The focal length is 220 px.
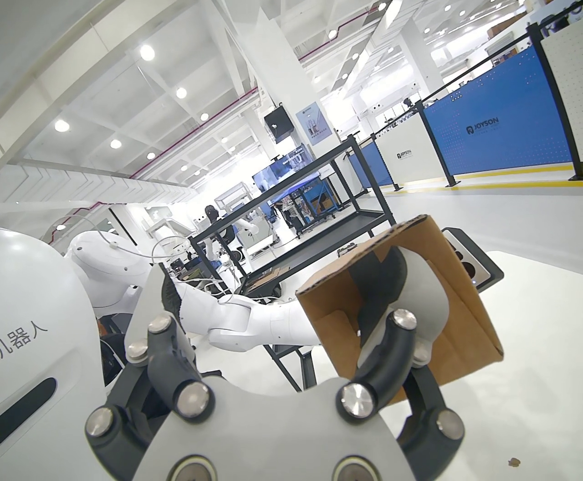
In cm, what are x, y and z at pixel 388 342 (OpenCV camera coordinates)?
(3.4, 3.2, 7.1)

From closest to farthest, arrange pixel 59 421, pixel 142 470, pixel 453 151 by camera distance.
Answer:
1. pixel 142 470
2. pixel 59 421
3. pixel 453 151

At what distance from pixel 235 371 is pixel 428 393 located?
1929 millimetres

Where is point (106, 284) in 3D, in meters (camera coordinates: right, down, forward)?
(-0.284, 0.068, 0.354)

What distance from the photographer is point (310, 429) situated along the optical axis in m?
0.052

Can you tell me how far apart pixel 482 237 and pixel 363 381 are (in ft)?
7.112

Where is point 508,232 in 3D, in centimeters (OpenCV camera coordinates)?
(163.1, -7.5, 149.7)

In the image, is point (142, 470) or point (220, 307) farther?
point (220, 307)

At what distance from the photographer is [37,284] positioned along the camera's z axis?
0.203 metres

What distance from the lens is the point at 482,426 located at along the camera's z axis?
295mm

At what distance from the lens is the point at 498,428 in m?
0.280

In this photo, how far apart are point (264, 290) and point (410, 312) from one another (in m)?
0.892

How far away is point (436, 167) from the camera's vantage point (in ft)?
9.124

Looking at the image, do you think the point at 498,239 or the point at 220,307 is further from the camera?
the point at 498,239

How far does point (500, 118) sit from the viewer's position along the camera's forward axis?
1828 mm

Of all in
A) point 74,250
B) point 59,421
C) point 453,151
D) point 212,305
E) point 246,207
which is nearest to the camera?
point 59,421

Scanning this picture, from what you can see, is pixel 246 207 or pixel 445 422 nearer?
pixel 445 422

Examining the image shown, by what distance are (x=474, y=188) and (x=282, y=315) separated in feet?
9.963

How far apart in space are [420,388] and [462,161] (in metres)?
3.241

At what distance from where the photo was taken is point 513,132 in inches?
70.82

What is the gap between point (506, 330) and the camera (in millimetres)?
391

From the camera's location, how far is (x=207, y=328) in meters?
0.427

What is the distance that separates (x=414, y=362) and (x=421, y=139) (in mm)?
3479
